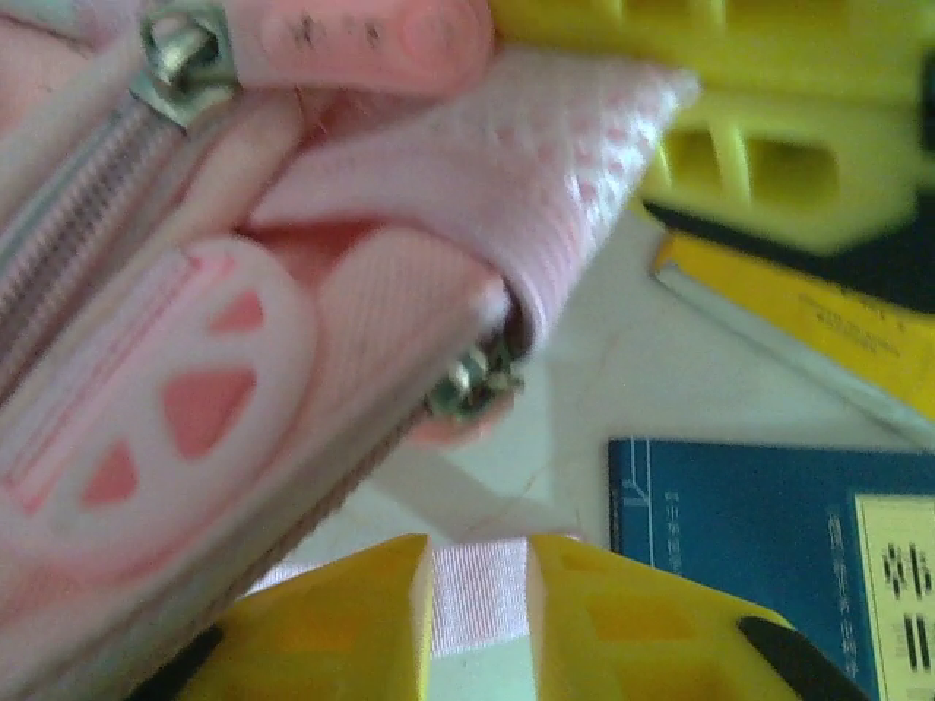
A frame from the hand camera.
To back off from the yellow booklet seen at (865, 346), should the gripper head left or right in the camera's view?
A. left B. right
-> A.
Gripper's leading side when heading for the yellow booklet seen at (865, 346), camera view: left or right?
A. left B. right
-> B.
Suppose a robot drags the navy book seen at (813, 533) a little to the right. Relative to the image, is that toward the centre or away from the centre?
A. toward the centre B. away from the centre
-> B.
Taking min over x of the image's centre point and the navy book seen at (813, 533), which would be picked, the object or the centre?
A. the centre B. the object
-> A.
